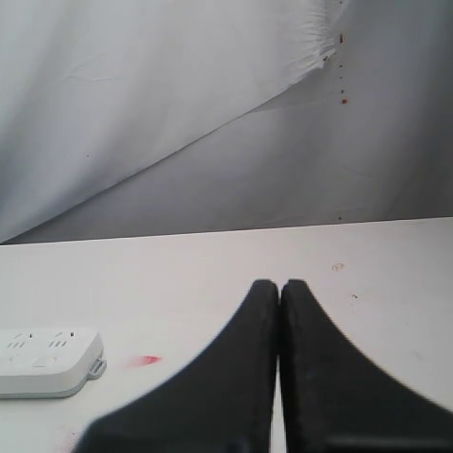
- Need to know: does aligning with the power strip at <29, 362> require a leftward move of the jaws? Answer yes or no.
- Yes
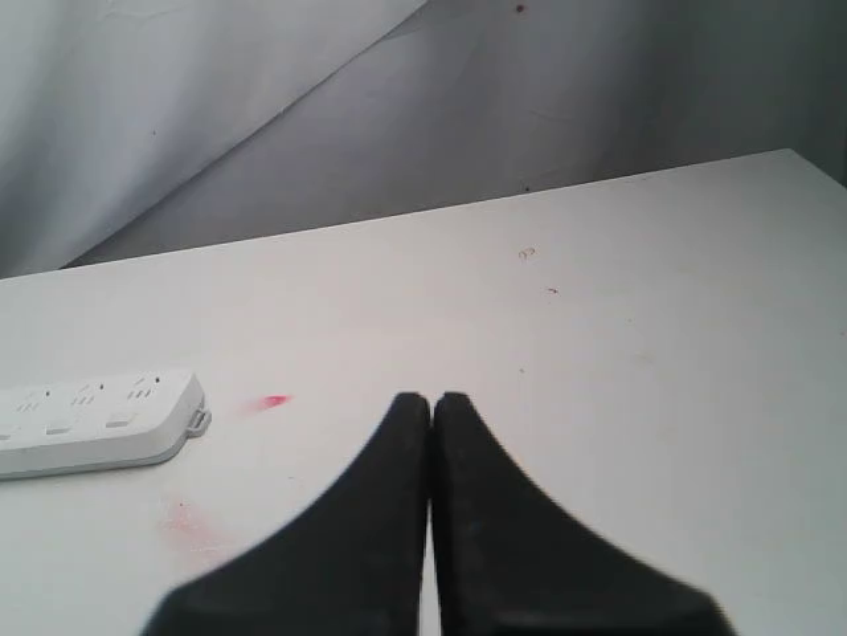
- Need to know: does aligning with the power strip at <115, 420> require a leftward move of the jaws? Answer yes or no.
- Yes
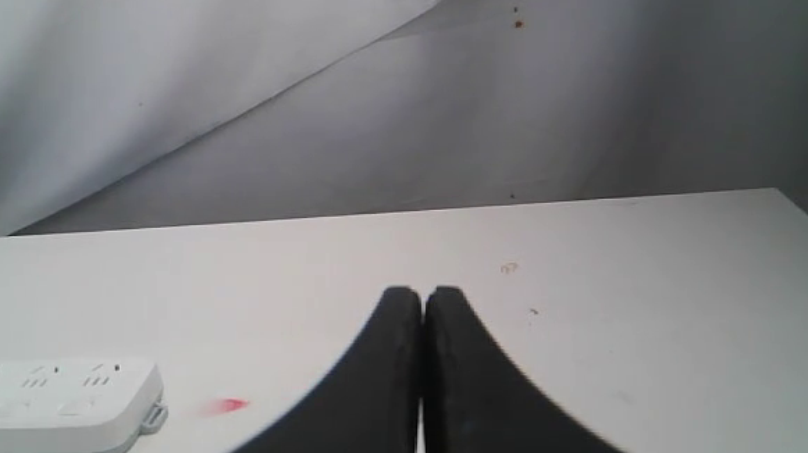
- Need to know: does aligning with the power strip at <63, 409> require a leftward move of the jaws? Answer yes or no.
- Yes
